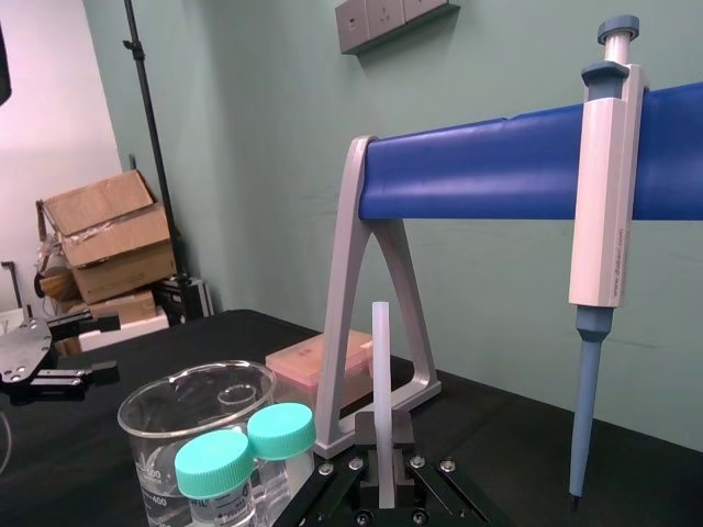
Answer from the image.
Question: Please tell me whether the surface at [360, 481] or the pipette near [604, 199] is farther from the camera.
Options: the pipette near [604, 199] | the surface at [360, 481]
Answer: the pipette near [604, 199]

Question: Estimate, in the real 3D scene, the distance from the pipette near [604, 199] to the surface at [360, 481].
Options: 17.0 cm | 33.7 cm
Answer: 17.0 cm

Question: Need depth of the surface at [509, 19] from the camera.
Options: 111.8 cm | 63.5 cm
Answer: 63.5 cm

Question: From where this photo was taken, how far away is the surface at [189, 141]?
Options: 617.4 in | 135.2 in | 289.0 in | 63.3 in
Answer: 63.3 in

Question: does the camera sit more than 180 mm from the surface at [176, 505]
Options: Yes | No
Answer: Yes

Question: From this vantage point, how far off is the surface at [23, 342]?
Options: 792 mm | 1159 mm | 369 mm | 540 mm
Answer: 369 mm

